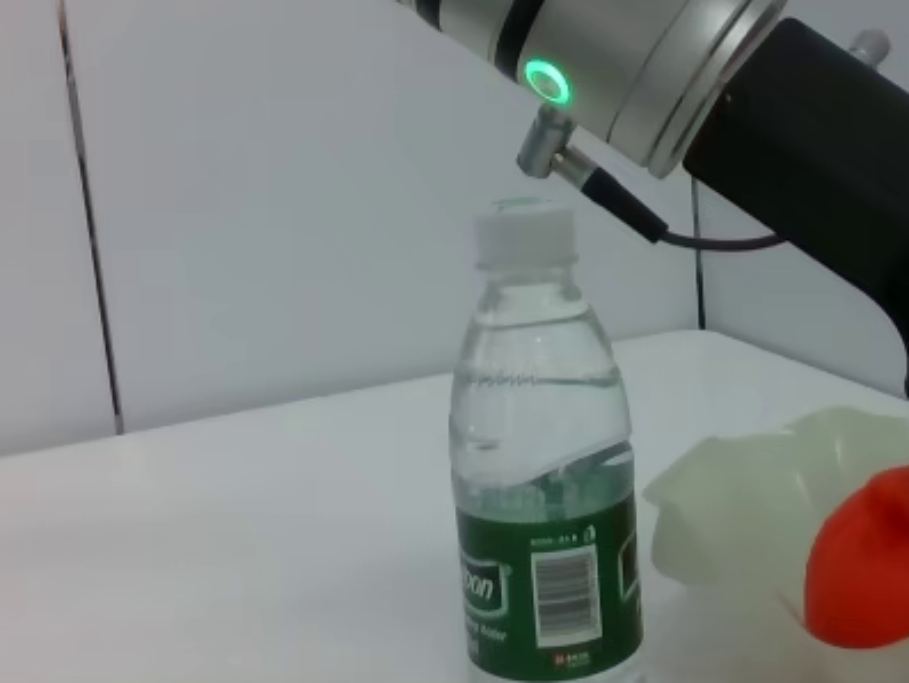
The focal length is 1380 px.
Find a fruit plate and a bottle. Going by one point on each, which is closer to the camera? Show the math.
Fruit plate: at (742, 503), depth ≈ 55.5 cm
Bottle: at (539, 404), depth ≈ 43.0 cm
Compare the depths: 43.0 < 55.5
Answer: bottle
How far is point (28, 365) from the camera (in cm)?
82.6
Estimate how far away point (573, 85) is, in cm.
31.4
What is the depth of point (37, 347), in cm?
82.7
